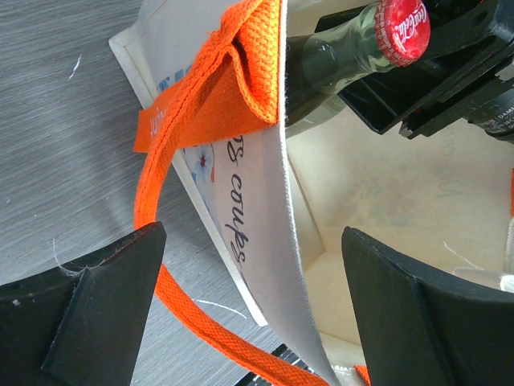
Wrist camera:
Prompt: How far sideways must you move the gripper to be aligned with the canvas bag @ 275,271? In m, please. Tell me briefly.
Response: That's 0.010m right.

Prompt: How far sideways must you move the gripper to be aligned with the red cap? In m, please. Tell me briefly.
Response: That's 0.059m right.

Prompt: How far ahead along the tool axis is the red cap from the TCP? In m, please. Tell me briefly.
Response: Looks like 0.047m.

